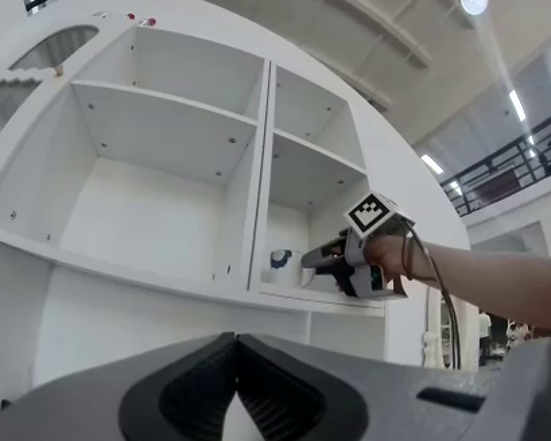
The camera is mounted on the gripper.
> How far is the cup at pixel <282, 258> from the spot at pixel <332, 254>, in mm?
about 112 millimeters
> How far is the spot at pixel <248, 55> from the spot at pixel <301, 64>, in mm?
about 933 millimeters
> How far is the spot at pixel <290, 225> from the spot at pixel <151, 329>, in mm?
about 475 millimeters
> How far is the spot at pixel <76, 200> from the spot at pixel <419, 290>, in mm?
about 1363 millimeters
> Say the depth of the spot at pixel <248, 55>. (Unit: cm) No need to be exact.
about 50 centimeters
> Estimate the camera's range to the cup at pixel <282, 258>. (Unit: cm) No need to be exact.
about 42 centimeters
